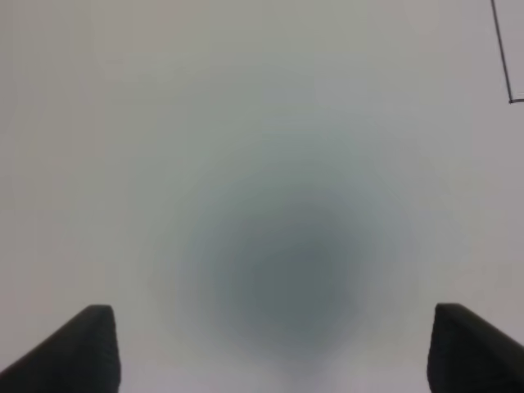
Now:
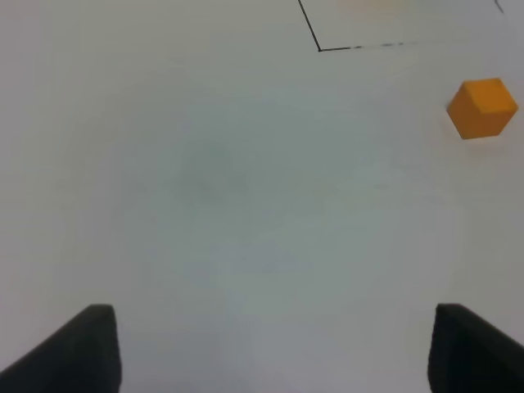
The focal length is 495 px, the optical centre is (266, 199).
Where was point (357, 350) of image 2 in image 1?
out of view
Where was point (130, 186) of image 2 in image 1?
[276, 293]
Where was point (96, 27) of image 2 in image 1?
[237, 61]
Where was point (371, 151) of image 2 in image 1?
out of view
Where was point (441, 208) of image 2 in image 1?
out of view
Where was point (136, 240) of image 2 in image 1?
[283, 362]
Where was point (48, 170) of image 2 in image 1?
[199, 267]
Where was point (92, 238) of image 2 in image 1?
[242, 355]
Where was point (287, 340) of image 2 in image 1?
out of view
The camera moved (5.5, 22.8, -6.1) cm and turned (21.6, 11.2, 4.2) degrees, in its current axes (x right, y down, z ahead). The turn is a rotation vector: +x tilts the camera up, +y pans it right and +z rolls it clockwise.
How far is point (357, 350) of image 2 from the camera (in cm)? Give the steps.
Match in image 1: out of view, so can't triangulate
Depth ≈ 33.1 cm
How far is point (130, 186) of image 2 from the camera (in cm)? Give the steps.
Match in image 1: (276, 293)
Lens distortion: small
Corrected for the turn = (276, 293) rotated by (-21.6, -11.2, -4.2) degrees = (187, 519)
Parallax in y = 519 - 186 = 333 px
Pixels from centre = 519 - 199 = 320 px
Depth = (focal length * move down - pixels from centre * move ahead) / parallax = (495 * 22.8 - 320 * (-6.1)) / 333 = (11286 - (-1952)) / 333 = 13238 / 333 = 39.8 cm
